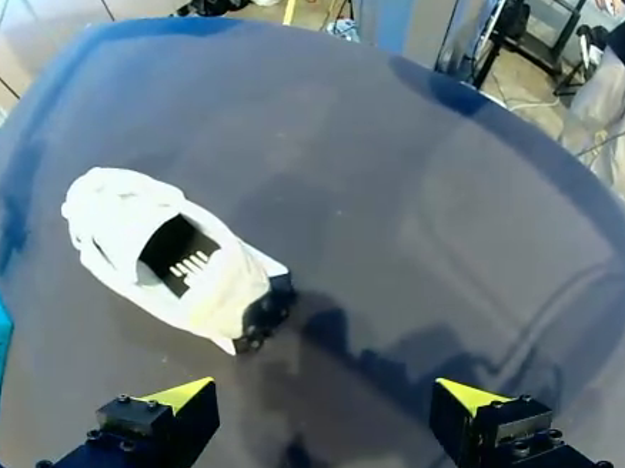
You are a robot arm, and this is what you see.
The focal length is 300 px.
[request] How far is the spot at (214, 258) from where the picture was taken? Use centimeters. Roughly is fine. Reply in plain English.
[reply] From the viewpoint of this photo, the spot at (214, 258) is 16 cm away.
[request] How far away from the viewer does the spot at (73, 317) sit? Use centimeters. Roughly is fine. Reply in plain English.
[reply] The z-distance from the camera to the spot at (73, 317) is 28 cm.
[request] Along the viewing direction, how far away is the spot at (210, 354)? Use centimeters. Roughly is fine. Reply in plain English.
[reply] In camera coordinates, the spot at (210, 354) has a depth of 26 cm.
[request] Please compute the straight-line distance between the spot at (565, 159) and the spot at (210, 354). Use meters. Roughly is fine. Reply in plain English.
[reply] The distance from the spot at (565, 159) to the spot at (210, 354) is 0.52 m.
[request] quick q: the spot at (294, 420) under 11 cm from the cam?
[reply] Nope
